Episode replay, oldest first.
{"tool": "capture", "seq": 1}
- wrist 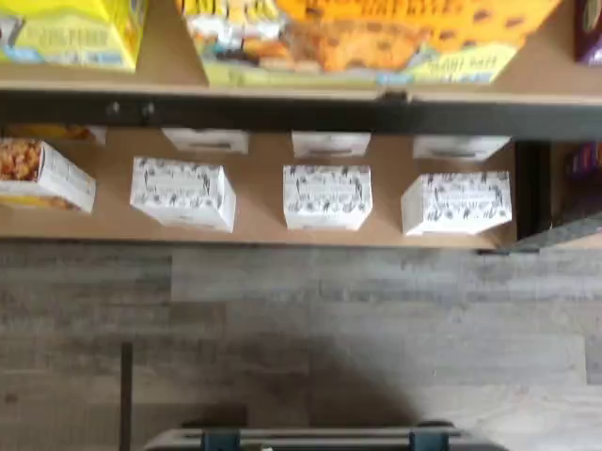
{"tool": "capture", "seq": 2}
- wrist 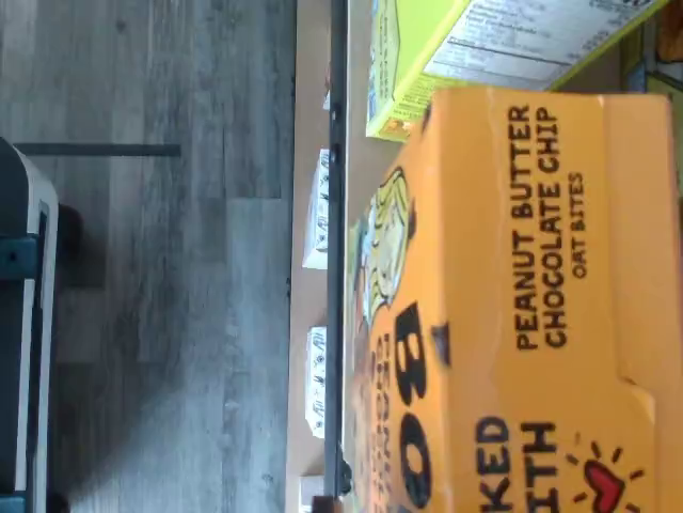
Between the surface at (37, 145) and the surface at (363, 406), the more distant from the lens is the surface at (37, 145).
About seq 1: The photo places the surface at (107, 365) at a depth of 998 mm.
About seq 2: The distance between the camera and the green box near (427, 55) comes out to 198 mm.
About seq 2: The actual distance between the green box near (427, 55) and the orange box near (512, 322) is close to 108 mm.
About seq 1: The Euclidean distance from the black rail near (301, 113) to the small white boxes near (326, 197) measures 443 mm.
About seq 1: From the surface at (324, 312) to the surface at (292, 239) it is 152 mm.
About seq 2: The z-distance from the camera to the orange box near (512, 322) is 120 mm.
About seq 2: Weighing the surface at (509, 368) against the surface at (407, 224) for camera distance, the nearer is the surface at (509, 368).
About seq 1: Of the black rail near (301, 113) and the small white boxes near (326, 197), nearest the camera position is the black rail.
